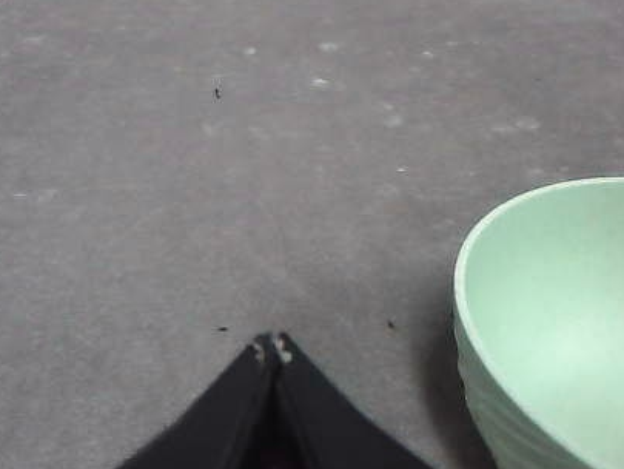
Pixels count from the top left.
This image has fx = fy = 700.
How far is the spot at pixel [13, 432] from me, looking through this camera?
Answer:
approximately 258 mm
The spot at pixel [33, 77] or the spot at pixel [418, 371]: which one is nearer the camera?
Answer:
the spot at pixel [418, 371]
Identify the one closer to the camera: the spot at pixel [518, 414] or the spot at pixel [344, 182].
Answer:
the spot at pixel [518, 414]
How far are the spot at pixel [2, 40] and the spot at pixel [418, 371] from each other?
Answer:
approximately 497 mm
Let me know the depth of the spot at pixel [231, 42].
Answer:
approximately 595 mm
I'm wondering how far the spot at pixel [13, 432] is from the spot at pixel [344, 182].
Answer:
approximately 223 mm
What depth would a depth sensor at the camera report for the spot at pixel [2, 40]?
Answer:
approximately 600 mm
